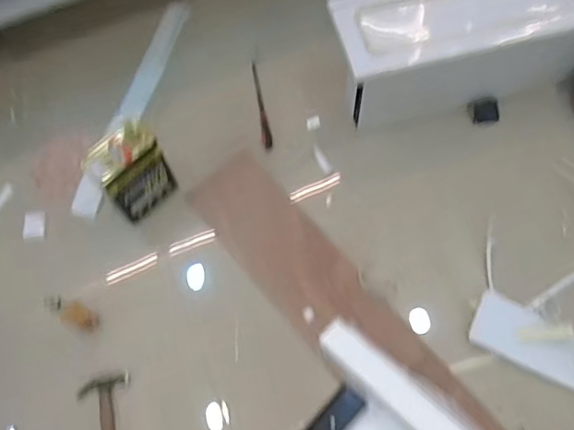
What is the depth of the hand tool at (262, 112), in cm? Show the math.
Opposite edges: (254, 60), (267, 151)
Physical size across the line of sight ~ 25.9 cm
Apparent size = sqrt((267 - 254)**2 + (151 - 60)**2) = 92 px
Focal length ~ 530 px
Depth = focal length * physical size / apparent size = 530 * 25.9 / 92 = 149.2 cm
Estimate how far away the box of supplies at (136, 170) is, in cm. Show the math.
Opposite edges: (104, 136), (162, 202)
Physical size across the line of sight ~ 21.4 cm
Apparent size = sqrt((162 - 104)**2 + (202 - 136)**2) = 88 px
Depth = focal length * physical size / apparent size = 530 * 21.4 / 88 = 128.9 cm
